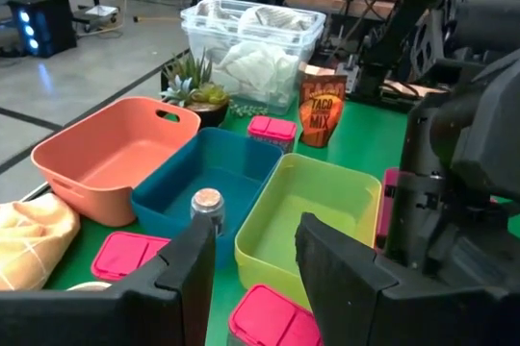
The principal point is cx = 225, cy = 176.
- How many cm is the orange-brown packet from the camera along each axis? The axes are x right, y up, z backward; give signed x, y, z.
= [16.5, 14.7, -51.8]
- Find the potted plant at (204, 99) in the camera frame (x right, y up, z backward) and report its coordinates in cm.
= [-3.5, 13.3, -53.9]
